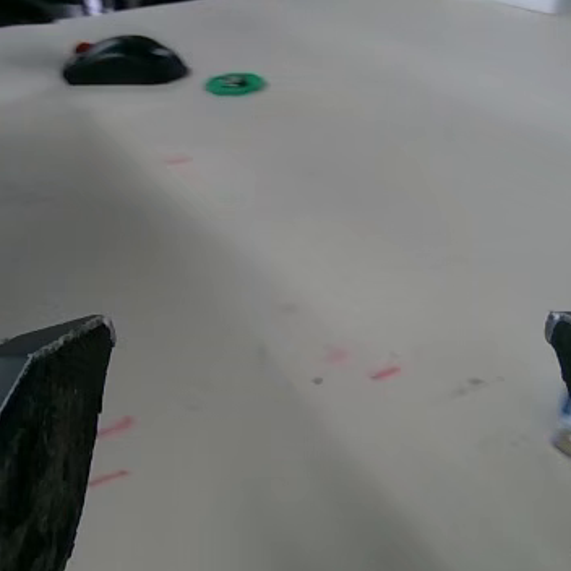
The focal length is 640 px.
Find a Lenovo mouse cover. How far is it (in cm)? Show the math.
Position in the image: (120, 59)
Endpoints: (66, 62), (180, 58)
Apparent span = √((180 − 66)² + (62 − 58)²) = 114 px
Physical span ≈ 9.2 cm
Distance from the camera = focal length × physical span ÷ apparent span = 640 × 9.2 ÷ 114 = 51.6 cm
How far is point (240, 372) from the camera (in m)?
0.236
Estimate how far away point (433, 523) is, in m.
0.179
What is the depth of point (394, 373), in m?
0.232
